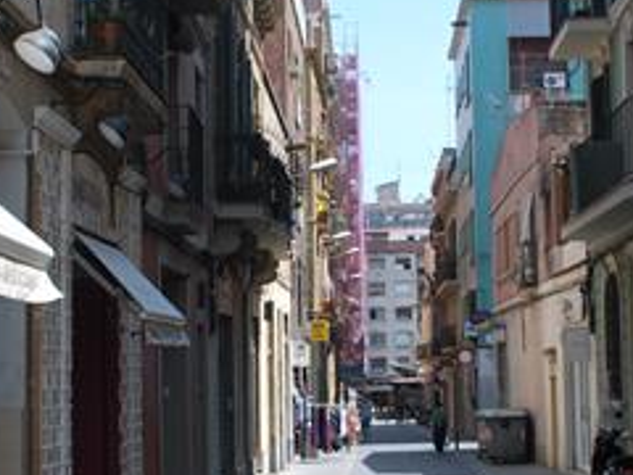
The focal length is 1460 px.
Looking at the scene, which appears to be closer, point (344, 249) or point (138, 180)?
point (138, 180)

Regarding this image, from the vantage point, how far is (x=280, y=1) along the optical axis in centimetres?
3556

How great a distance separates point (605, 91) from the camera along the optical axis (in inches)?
997

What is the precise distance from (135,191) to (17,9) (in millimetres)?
4694

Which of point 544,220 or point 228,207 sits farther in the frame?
point 544,220

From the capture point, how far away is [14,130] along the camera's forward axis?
9.65m

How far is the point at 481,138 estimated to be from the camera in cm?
5079

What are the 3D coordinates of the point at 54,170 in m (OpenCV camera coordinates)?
(-1.87, -0.48, 10.47)

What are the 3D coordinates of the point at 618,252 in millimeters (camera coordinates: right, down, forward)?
(4930, 238, 23782)

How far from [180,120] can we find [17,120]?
7.37 m

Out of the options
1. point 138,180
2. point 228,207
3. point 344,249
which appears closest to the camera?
point 138,180

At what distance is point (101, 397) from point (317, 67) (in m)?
37.1

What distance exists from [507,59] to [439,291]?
14.7 meters

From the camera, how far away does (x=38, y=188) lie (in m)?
9.91

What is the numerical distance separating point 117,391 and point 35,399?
10.2 feet

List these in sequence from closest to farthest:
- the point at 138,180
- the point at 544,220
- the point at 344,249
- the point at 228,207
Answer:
the point at 138,180
the point at 228,207
the point at 544,220
the point at 344,249

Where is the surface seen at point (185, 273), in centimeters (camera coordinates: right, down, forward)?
(-160, 44, 1792)

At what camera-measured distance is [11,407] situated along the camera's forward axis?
9.61 m

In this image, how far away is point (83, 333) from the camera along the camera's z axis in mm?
12924

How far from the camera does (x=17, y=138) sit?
31.8 ft

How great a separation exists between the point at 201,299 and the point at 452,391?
4194 centimetres

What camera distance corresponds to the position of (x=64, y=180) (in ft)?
35.2
